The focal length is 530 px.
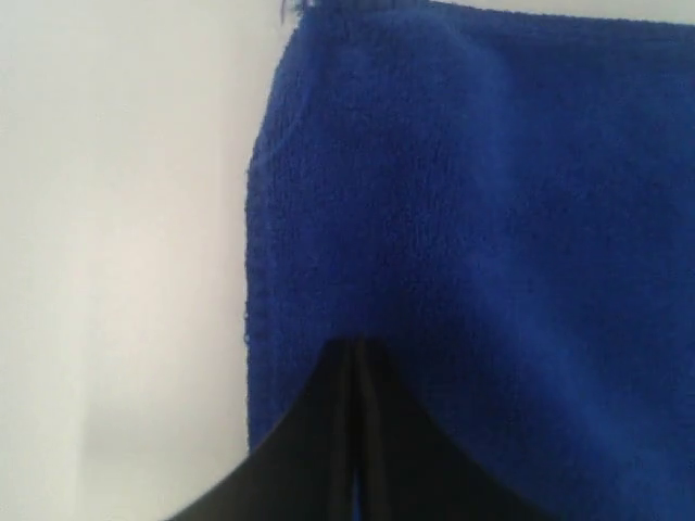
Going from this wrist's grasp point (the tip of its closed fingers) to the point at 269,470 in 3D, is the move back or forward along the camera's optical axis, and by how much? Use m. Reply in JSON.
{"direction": "back", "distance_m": 0.050}

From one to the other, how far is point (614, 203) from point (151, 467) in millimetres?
139

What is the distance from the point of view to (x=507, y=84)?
0.14m

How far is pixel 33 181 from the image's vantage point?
149 mm

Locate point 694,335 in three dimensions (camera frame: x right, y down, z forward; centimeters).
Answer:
(8.9, 2.5, 13.8)

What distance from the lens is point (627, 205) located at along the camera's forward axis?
0.466ft

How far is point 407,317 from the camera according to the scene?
0.445 ft

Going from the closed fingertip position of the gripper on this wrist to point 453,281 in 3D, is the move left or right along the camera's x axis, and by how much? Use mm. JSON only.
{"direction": "right", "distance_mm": 26}

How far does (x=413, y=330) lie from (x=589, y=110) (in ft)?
0.25

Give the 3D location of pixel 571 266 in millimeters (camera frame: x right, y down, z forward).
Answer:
(59, 8, 141)

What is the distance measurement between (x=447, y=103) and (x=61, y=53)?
0.11 m

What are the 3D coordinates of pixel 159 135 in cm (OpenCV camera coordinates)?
(-5.3, -2.9, 15.3)

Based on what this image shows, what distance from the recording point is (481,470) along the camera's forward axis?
0.07 metres

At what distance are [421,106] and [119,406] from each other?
0.367ft

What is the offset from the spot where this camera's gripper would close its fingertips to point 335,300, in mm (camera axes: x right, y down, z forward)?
(-4, -16, 17)

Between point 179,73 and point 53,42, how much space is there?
37 mm

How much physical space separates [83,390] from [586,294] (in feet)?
0.44

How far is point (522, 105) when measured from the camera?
145 mm

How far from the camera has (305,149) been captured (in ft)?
0.46

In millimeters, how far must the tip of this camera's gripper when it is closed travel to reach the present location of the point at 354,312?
21

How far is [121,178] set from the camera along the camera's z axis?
0.15m

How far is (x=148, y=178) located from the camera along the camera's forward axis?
0.493ft
